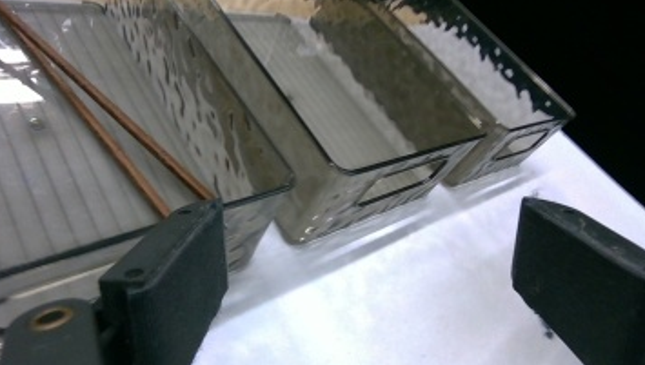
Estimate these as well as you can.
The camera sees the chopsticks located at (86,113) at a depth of 25 cm.
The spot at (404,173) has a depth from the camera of 27 cm.
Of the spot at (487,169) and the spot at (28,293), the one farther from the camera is the spot at (487,169).
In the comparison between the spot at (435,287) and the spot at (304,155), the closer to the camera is the spot at (304,155).
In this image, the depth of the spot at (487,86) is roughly 46 cm.
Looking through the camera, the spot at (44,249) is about 19 cm away.
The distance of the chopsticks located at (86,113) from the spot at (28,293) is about 15 cm.
